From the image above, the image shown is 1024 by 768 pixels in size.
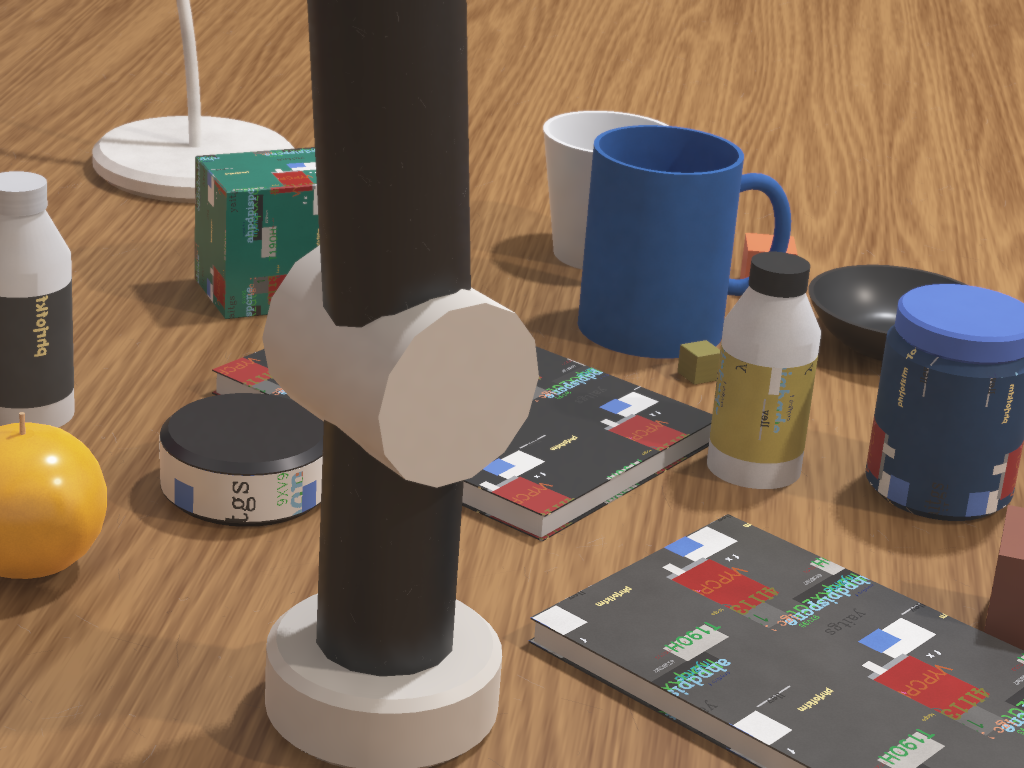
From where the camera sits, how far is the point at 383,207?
754 millimetres

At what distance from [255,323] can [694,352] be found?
0.259m

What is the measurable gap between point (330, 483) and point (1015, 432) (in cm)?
40.1

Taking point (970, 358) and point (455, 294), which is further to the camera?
point (970, 358)

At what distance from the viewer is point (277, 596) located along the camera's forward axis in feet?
3.149

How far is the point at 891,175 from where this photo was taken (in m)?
1.562

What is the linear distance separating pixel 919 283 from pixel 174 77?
65.6 centimetres

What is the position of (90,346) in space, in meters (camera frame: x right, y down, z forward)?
(-0.240, -0.021, 1.191)

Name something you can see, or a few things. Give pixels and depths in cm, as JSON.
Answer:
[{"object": "bottle", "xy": [765, 377], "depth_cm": 106.2}, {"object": "block", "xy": [699, 362], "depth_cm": 119.5}]

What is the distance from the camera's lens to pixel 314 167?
1251mm

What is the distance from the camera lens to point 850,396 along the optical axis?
1201mm

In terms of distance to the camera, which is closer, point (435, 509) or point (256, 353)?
point (435, 509)

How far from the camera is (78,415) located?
3.647 feet

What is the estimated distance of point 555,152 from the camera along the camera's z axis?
1.321 meters

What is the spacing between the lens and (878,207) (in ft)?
4.908

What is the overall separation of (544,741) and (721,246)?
0.429m

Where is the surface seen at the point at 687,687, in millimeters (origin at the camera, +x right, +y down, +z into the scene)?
(75, 129, 891)
